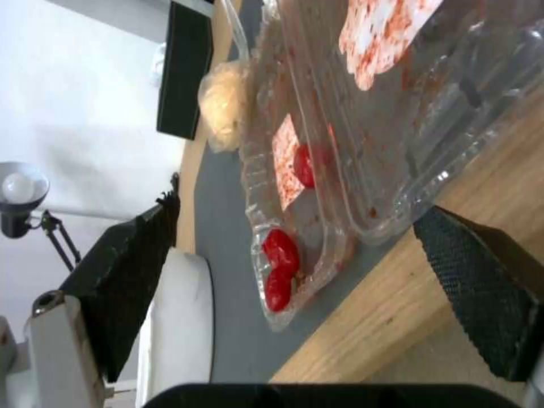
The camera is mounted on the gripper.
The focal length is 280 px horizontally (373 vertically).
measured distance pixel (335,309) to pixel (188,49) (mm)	551
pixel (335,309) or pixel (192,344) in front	pixel (335,309)
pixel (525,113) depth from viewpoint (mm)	105
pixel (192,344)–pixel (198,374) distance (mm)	36
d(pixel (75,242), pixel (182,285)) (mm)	843
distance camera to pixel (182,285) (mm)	398
